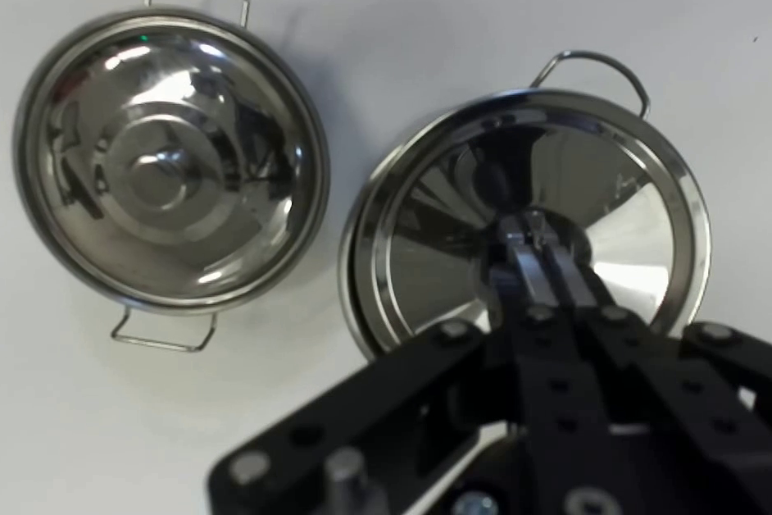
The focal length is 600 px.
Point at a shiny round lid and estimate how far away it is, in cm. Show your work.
Position in the image: (174, 159)
Edges: (57, 46), (284, 273)
Span in pixels = √((284 - 57)² + (273 - 46)²) = 321 px
Physical span ≈ 9.8 cm
Depth = focal length × physical span / span in pixels = 600 × 9.8 / 321 = 18.3 cm
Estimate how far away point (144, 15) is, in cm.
18.4
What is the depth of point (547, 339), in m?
0.119
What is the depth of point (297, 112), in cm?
19.6
